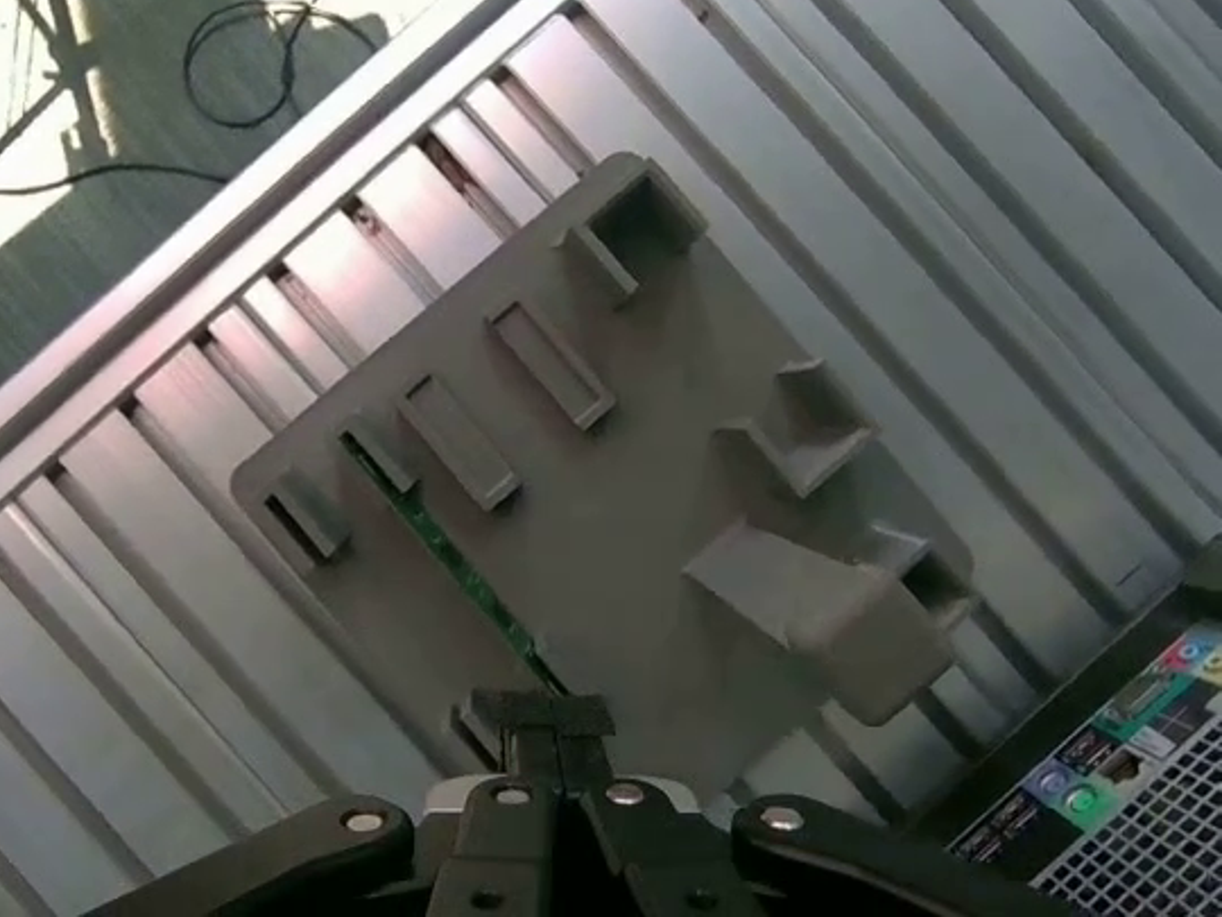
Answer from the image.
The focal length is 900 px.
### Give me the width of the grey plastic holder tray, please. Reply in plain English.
The real-world width of the grey plastic holder tray is close to 8.0 in.

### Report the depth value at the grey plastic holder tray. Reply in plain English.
The camera is separated from the grey plastic holder tray by 13.7 in.

